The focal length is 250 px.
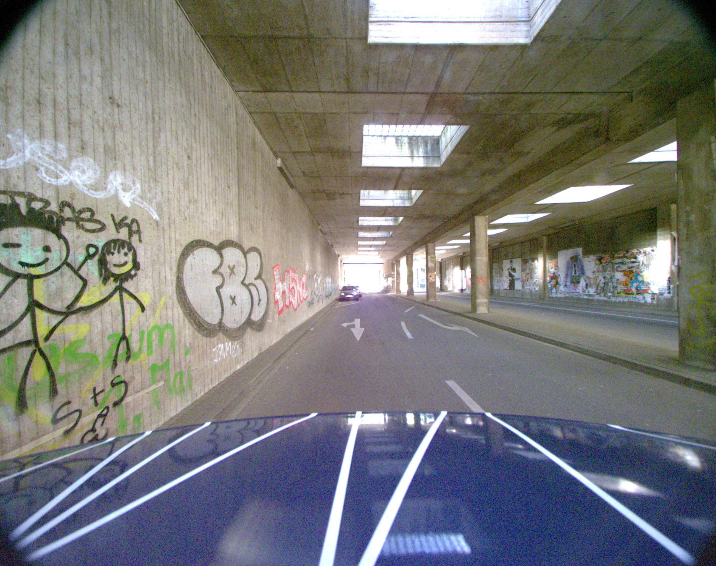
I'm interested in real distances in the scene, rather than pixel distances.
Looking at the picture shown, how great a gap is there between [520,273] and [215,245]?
74.7 feet

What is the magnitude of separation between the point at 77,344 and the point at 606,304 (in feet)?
63.2

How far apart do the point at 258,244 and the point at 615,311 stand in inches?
621

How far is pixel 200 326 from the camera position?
11.2ft

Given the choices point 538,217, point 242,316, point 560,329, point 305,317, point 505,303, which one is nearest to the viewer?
point 242,316

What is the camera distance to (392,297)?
26303 mm

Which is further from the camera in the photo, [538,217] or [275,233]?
[538,217]

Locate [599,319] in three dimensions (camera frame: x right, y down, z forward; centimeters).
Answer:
(950, 134, 995)

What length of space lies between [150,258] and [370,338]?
5.87 metres

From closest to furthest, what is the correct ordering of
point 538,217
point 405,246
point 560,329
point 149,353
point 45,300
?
point 45,300 < point 149,353 < point 560,329 < point 538,217 < point 405,246

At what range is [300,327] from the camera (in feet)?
30.6

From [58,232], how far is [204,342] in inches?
80.5

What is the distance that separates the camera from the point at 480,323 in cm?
897

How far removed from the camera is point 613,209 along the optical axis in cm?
1230

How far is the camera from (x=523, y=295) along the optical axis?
66.4 feet

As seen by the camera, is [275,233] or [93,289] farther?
[275,233]

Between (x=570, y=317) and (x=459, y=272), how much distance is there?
2275 cm

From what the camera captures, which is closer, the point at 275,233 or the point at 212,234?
the point at 212,234

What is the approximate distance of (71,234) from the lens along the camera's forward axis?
1.88m

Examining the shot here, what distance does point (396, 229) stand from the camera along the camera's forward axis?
15387 mm

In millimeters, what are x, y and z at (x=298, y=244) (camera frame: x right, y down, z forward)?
(-2260, -1514, 9269)

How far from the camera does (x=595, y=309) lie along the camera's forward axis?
42.1 feet

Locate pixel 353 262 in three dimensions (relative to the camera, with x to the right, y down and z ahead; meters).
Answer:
(-1.14, -4.10, 45.37)
